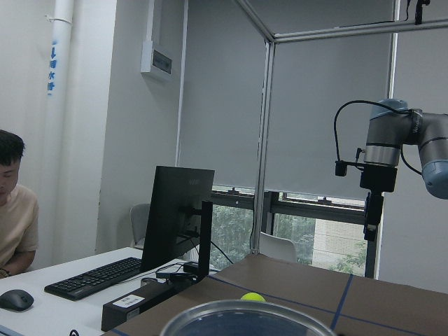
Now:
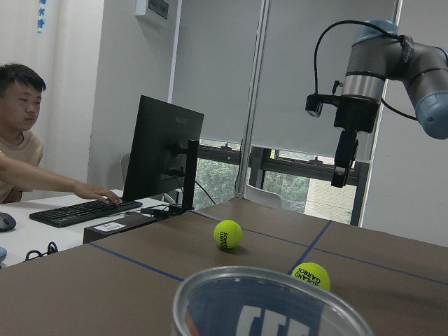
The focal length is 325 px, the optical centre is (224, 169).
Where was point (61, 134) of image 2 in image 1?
[70, 191]
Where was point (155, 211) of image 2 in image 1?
[171, 275]
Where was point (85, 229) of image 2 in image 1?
[104, 306]
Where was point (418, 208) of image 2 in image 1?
[434, 247]
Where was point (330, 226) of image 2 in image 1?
[351, 283]
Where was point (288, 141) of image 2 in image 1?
[296, 184]
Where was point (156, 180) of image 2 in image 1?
[172, 244]
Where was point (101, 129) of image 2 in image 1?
[110, 183]
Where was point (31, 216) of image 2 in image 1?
[46, 289]
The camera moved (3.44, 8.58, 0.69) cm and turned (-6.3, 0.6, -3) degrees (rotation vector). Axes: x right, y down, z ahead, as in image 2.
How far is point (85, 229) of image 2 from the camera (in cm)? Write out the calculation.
Same point in image 1: (104, 306)
Lens distortion: small
Without the rotation = (104, 306) rotated by (6.3, -0.6, 3) degrees = (99, 260)
Disparity in y = 260 - 229 = 31 px
Pixels from centre = 260 - 169 = 91 px
Depth = (focal length × move down - pixels from centre × move ahead) / disparity = (325 × 8.58 - 91 × 0.69) / 31 = (2788.5 - 62.79) / 31 = 2725.71 / 31 = 87.9 cm
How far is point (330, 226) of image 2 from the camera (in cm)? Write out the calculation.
Same point in image 1: (351, 283)
Lens distortion: small
Without the rotation = (351, 283) rotated by (6.3, -0.6, 3) degrees = (338, 250)
Disparity in y = 250 - 226 = 24 px
Pixels from centre = 250 - 169 = 81 px
Depth = (focal length × move down - pixels from centre × move ahead) / disparity = (325 × 8.58 - 81 × 0.69) / 24 = (2788.5 - 55.89) / 24 = 2732.61 / 24 = 113.9 cm
